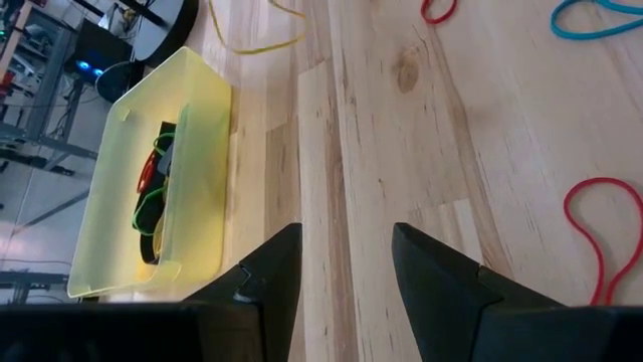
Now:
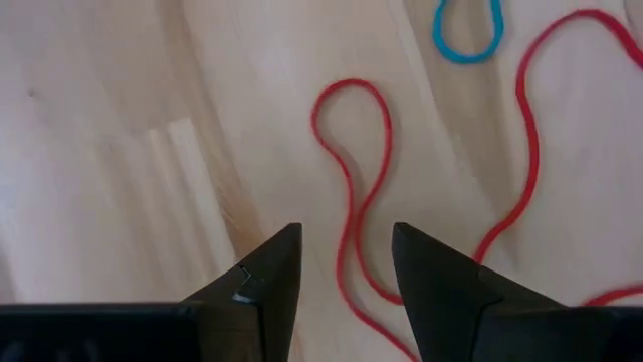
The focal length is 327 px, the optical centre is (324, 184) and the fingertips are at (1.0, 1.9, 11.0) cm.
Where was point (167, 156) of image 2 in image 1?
[451, 222]
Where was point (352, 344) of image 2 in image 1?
out of view
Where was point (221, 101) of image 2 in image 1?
[491, 189]
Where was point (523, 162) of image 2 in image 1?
out of view
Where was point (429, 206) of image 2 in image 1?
out of view
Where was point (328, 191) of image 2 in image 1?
[578, 264]
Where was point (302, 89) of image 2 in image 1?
[556, 184]
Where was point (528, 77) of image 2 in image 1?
out of view
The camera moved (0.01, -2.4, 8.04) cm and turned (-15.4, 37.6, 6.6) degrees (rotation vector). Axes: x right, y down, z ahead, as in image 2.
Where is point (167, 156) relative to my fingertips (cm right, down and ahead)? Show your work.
Same point in image 1: (451, 222)
Lens distortion: too large to triangulate
Depth: about 13.0 cm
Right of the camera = (x - centre x) * depth / focal length = (167 - 324) * 13.0 / 327 = -6.2 cm
Down from the camera = (y - centre y) * depth / focal length = (156 - 184) * 13.0 / 327 = -1.1 cm
From the fingertips = (right, down, depth) - fingertips = (-6.2, -1.1, 13.0) - (1.0, 1.9, 11.0) = (-7.2, -3.0, 2.0) cm
Between the fingers? no
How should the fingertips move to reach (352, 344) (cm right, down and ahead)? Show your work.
Same point in image 1: out of view, so can't triangulate
Depth: about 13.1 cm
Right of the camera = (x - centre x) * depth / focal length = (352 - 324) * 13.1 / 327 = 1.1 cm
Down from the camera = (y - centre y) * depth / focal length = (344 - 184) * 13.1 / 327 = 6.4 cm
From the fingertips = (right, down, depth) - fingertips = (1.1, 6.4, 13.1) - (1.0, 1.9, 11.0) = (0.1, 4.5, 2.1) cm
Between the fingers? no
